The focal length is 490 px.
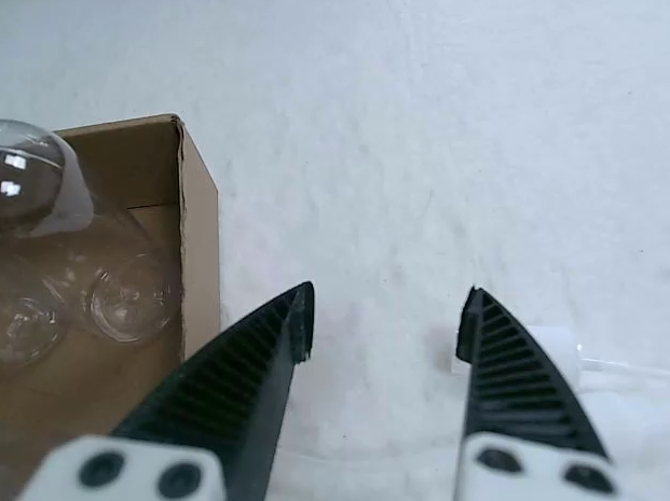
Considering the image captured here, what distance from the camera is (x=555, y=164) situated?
0.227m

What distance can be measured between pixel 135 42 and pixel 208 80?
60 mm

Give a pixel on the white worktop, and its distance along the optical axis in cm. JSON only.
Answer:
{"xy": [421, 119], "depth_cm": 24.7}

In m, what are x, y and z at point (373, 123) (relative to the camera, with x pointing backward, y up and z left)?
(-0.248, 0.065, -0.020)

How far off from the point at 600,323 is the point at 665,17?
0.646 feet

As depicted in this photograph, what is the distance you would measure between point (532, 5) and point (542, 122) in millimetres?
89

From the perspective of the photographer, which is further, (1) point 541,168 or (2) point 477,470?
(1) point 541,168

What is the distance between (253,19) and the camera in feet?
0.963

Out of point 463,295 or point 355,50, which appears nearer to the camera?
point 463,295

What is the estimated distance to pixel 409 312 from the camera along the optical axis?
0.655 ft

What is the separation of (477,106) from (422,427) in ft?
0.526

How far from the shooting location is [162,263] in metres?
0.218

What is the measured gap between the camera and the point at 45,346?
209mm

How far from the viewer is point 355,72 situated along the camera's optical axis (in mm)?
266

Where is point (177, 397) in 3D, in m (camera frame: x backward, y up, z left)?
(-0.090, -0.027, 0.029)

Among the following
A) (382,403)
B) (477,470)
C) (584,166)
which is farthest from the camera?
(584,166)

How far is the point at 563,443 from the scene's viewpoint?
0.275ft

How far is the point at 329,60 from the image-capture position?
0.892 feet
